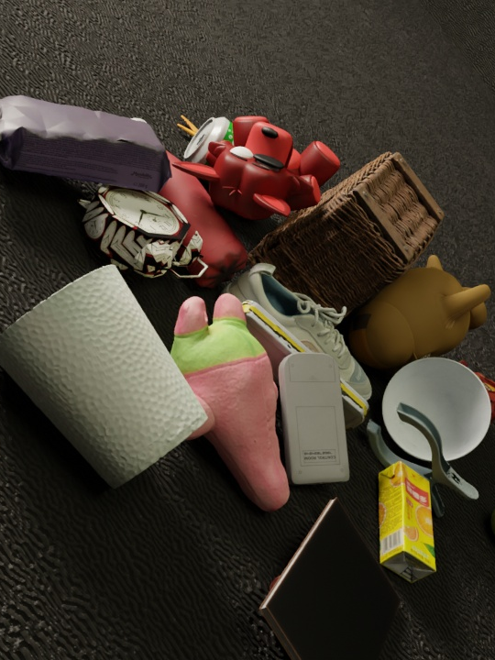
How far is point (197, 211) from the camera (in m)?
1.008
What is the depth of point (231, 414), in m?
0.835
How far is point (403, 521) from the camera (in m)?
0.989
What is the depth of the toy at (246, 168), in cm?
105.2
